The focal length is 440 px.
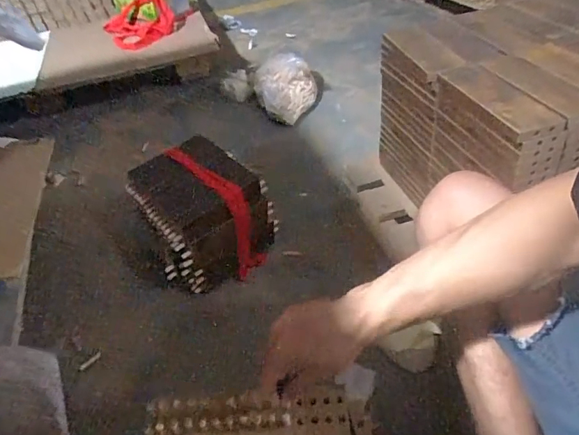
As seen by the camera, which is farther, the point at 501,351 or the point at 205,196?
the point at 205,196

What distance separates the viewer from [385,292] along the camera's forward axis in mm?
437

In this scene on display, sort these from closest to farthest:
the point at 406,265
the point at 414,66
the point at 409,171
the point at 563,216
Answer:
the point at 563,216
the point at 406,265
the point at 414,66
the point at 409,171

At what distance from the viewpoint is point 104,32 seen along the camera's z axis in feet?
5.882

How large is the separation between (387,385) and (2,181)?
2.581 ft

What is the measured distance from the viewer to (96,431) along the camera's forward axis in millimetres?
687

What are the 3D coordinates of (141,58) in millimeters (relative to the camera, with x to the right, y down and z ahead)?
(-510, -548, 1496)

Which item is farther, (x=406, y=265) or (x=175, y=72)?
(x=175, y=72)

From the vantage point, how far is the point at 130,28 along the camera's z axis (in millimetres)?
1643

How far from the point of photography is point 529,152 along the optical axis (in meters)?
0.541

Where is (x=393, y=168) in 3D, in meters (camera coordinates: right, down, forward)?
(0.210, -0.100, 0.890)

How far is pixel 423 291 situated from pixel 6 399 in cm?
62.8

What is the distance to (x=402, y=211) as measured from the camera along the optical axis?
34.13 inches

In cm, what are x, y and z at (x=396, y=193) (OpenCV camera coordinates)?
(21.6, -4.9, 88.8)

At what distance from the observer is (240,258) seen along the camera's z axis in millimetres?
926

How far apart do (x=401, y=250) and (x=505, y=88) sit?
365 millimetres

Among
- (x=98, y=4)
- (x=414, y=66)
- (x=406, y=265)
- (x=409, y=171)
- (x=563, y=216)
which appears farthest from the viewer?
(x=98, y=4)

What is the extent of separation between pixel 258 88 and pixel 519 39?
88.4 centimetres

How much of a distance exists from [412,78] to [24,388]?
0.775m

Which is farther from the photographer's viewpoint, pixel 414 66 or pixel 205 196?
pixel 205 196

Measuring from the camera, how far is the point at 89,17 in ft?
5.684

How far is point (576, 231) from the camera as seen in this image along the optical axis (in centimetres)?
36.2

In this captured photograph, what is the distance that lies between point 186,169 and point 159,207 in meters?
0.091
